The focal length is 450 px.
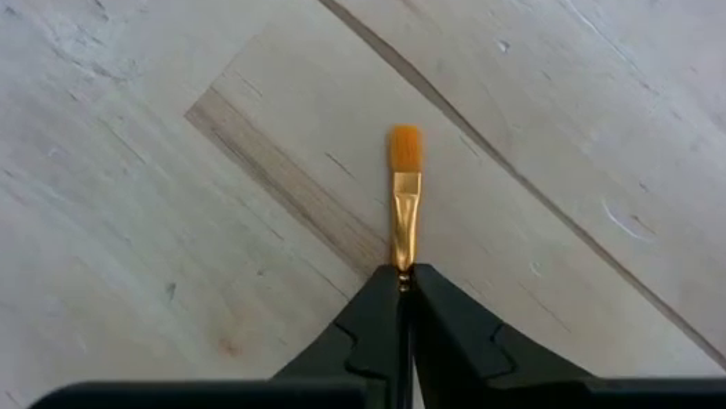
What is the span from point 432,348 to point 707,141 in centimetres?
8.9

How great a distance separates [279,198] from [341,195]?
0.051 ft

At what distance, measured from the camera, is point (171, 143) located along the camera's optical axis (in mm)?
113

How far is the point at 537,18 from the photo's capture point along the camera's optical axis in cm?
11.1

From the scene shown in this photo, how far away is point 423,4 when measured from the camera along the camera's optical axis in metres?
0.112

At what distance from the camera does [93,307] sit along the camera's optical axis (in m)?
0.113

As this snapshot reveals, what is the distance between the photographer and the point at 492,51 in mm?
111

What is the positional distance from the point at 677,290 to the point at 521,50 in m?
0.072

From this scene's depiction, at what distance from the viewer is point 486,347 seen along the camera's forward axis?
0.066m

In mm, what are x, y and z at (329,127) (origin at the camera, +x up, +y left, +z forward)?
(19, 8, 112)

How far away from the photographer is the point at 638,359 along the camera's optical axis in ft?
0.361

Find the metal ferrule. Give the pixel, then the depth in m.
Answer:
[403,250], 0.110 m

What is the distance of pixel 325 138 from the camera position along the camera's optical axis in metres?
0.112

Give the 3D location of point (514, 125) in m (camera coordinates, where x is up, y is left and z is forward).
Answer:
(0.020, -0.037, 0.111)

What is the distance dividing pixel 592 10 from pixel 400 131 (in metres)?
0.057
